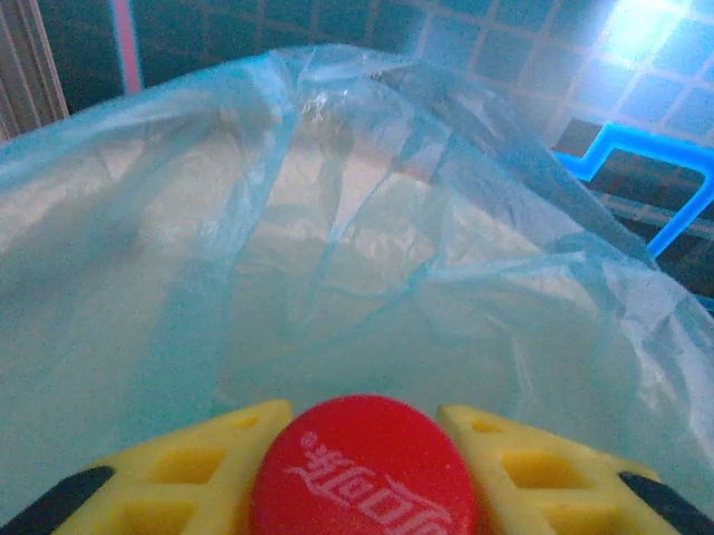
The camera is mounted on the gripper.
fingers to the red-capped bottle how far The gap is 3.2 cm.
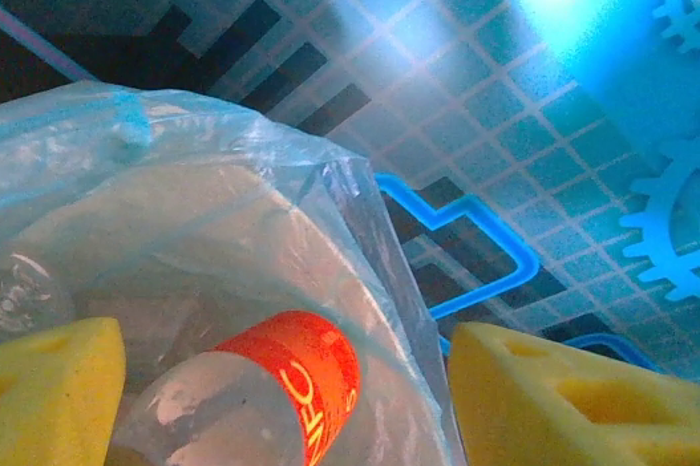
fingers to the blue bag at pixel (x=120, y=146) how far The gap is 8.7 cm.
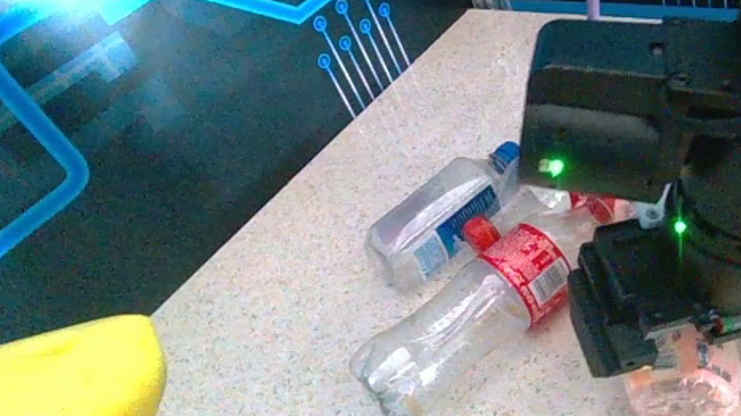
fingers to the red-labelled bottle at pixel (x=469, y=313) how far The gap is 34.5 cm.
